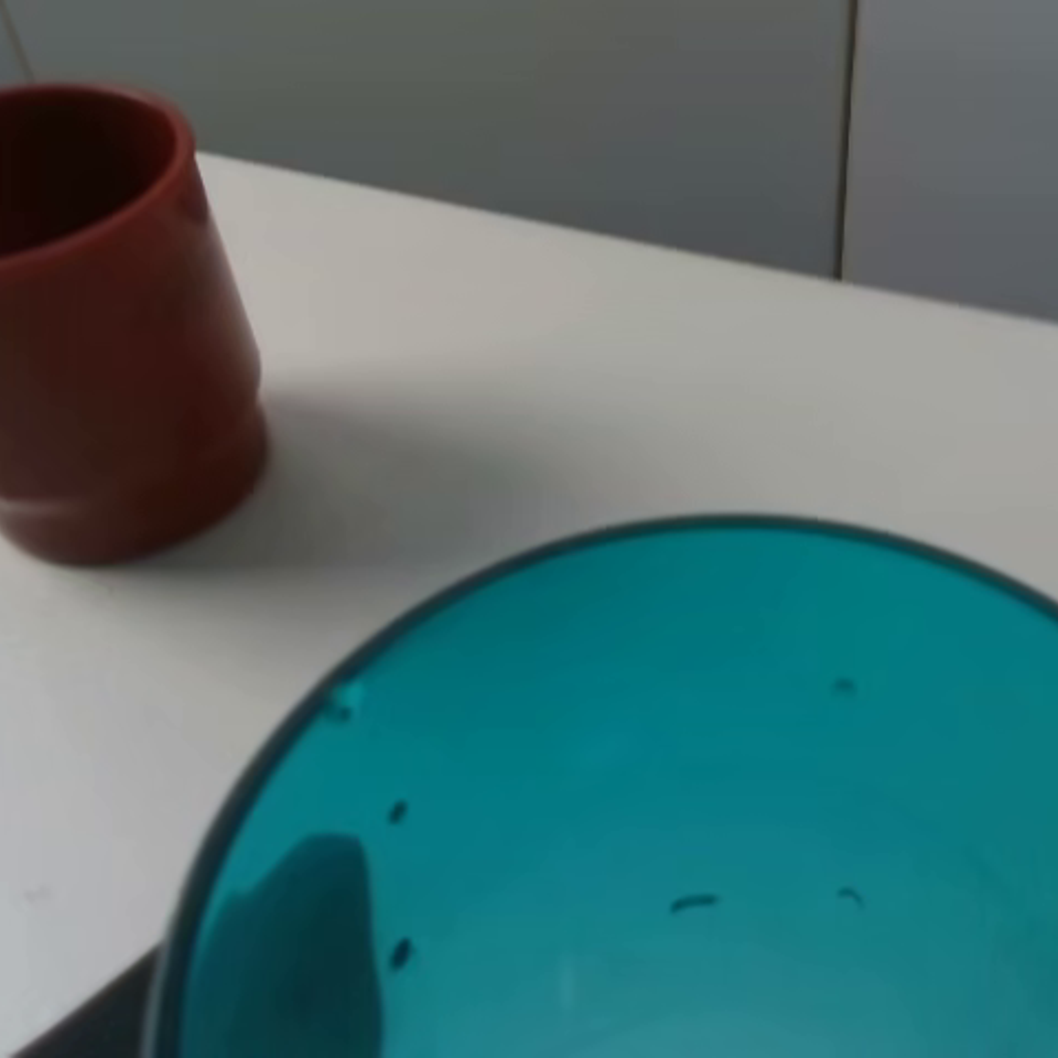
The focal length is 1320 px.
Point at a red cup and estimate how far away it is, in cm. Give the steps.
Pixel: (115, 364)
Opposite edges: (119, 91), (119, 558)
Apparent size = 558 - 91 = 467 px
True size: about 10.8 cm
Depth = focal length * true size / apparent size = 1320 * 10.8 / 467 = 30.5 cm
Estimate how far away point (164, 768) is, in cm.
27.9
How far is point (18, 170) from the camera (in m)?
0.31
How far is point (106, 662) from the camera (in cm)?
29.8
